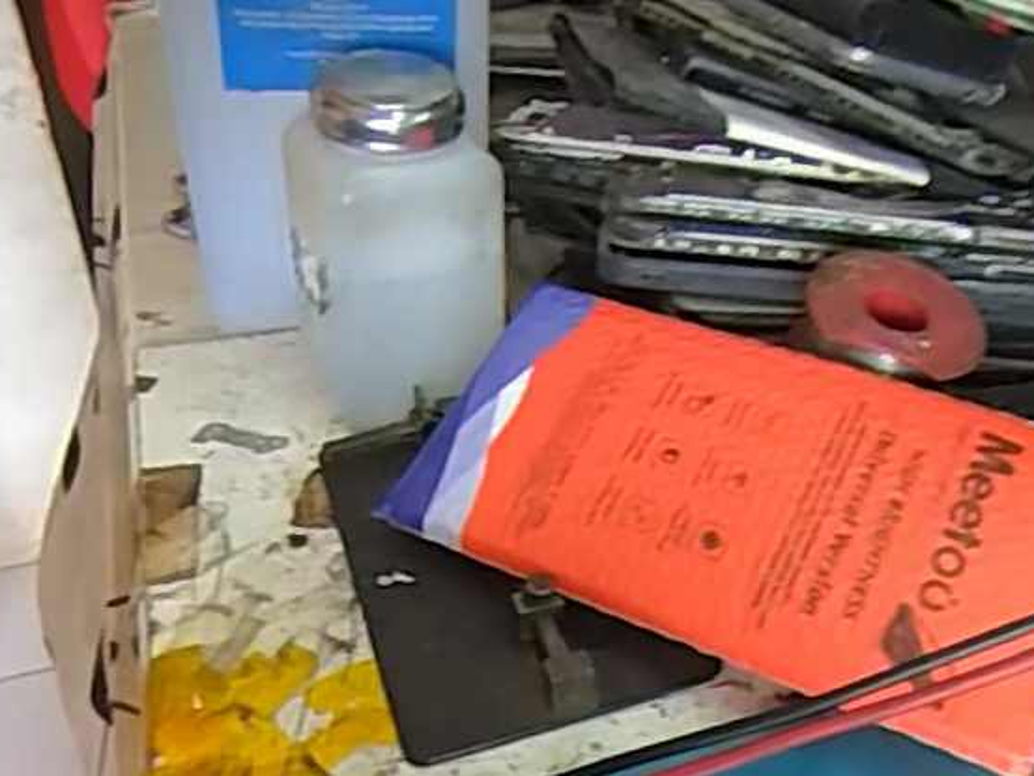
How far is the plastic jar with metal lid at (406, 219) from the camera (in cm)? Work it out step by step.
Endpoints: (367, 50), (402, 420)
Physical size: about 11.0 cm
Apparent size = sqrt((402 - 367)^2 + (420 - 50)^2) = 372 px
Focal length: about 1100 px
Distance = focal length * physical size / apparent size = 1100 * 11.0 / 372 = 32.5 cm
